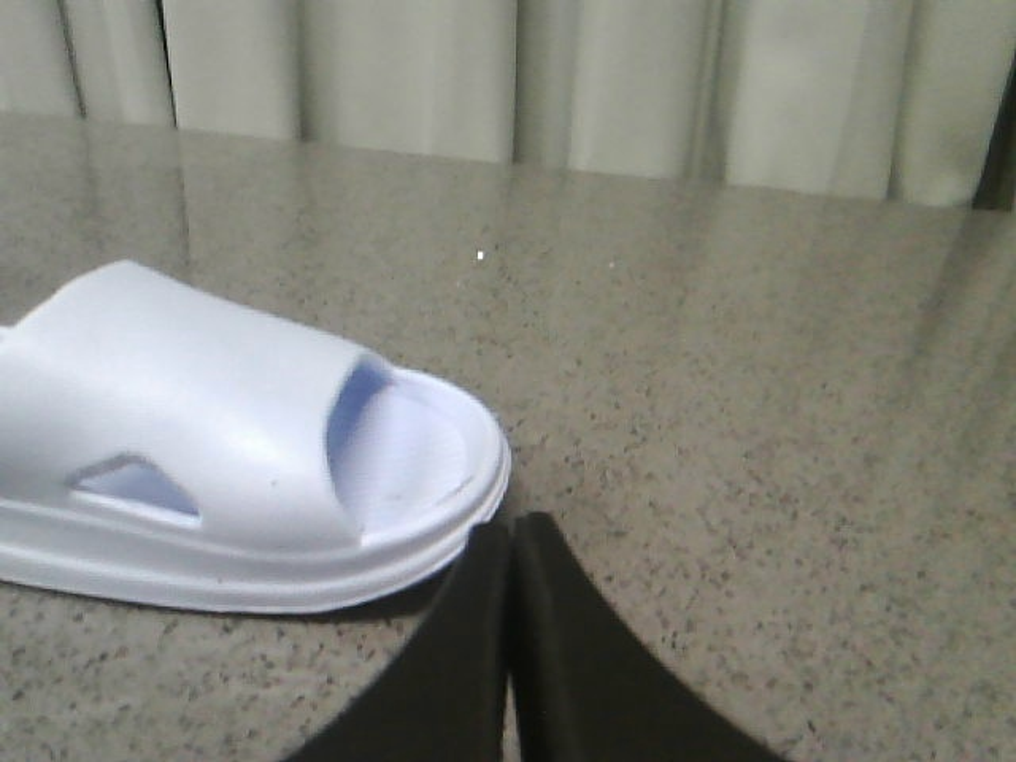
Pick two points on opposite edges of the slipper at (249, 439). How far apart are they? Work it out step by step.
Actual span ≈ 8.4 cm
Opposite edges: (225, 609), (267, 315)
Apparent span = √((267 − 225)² + (609 − 315)²) = 297 px
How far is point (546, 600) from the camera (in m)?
0.088
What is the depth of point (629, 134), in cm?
60.5
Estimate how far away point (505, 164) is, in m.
0.616
